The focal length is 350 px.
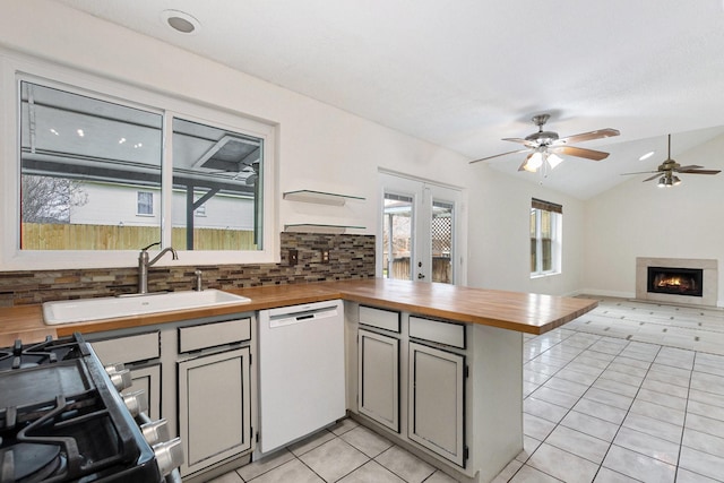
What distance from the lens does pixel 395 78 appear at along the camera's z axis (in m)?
2.59

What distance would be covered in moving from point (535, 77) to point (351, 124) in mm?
1531

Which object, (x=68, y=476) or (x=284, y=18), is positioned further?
(x=284, y=18)

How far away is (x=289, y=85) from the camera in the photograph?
8.71ft

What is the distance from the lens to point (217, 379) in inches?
69.3

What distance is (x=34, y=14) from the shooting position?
5.63 feet

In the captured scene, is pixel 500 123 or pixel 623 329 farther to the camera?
pixel 623 329

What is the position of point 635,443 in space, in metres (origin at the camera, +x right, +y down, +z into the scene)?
(1.71, 1.27, 2.17)

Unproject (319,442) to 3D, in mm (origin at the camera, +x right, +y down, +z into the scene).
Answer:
(-263, 1250, 2148)

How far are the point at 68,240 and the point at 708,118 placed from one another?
5.30 meters

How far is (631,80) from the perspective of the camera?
2592 mm

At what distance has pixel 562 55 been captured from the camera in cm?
226

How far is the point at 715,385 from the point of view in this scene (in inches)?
120

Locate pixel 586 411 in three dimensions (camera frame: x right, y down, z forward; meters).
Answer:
(1.68, 1.27, 2.60)

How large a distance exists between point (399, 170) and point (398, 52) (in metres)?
1.51

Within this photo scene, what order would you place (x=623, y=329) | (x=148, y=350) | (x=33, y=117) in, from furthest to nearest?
1. (x=623, y=329)
2. (x=33, y=117)
3. (x=148, y=350)

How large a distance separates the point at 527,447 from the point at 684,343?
12.6ft

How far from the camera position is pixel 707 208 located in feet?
22.7

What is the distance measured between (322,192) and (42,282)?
5.95ft

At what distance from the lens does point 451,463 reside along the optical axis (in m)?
1.80

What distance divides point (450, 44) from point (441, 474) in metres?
2.51

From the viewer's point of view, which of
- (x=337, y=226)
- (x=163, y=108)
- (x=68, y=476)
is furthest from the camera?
(x=337, y=226)

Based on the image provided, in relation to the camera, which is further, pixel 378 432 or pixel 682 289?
pixel 682 289
